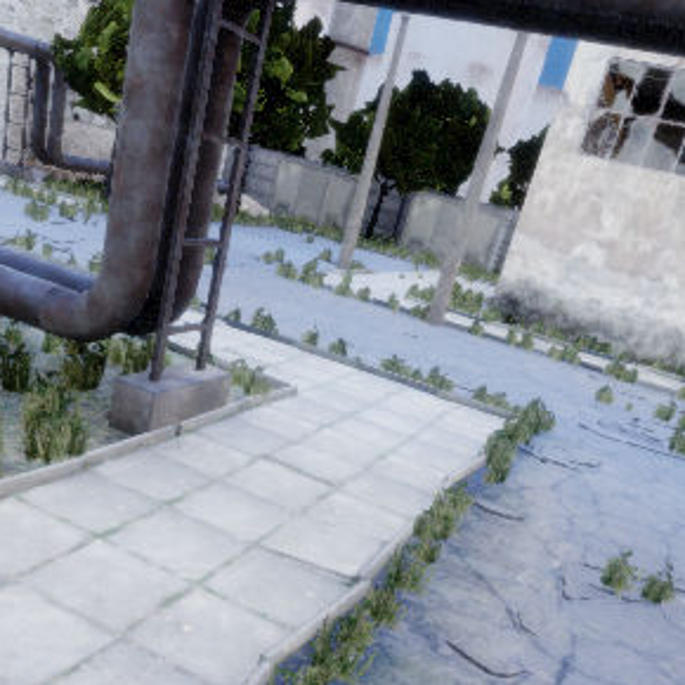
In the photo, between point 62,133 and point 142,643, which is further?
point 62,133

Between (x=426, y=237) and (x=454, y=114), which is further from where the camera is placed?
(x=454, y=114)

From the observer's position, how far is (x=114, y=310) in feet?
28.4

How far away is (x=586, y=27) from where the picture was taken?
7730 millimetres

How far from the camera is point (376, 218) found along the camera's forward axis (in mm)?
47366

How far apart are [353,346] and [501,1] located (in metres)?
9.45

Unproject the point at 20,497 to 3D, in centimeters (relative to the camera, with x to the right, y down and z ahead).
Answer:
(-291, 139, 646)

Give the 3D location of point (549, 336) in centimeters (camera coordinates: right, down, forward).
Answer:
(662, 6, 2582)

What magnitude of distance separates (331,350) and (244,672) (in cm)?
1077

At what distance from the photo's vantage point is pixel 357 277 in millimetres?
29638

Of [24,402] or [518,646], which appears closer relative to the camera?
[518,646]

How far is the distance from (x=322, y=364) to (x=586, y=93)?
15.1 metres

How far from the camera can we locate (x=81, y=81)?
103ft

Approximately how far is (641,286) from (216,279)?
1872 centimetres

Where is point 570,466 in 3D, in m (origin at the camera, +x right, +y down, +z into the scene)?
(3.42, 1.95, 11.62)

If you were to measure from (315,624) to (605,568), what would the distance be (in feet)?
12.1

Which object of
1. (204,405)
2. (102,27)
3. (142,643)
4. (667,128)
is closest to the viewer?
(142,643)

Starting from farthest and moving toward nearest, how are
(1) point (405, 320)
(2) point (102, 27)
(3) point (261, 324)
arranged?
1. (2) point (102, 27)
2. (1) point (405, 320)
3. (3) point (261, 324)

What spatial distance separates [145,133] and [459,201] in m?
39.1

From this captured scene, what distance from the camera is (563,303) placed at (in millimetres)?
25731

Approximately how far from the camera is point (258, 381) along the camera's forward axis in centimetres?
1105

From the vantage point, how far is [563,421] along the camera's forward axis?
1484 cm

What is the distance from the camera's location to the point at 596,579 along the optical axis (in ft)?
25.8
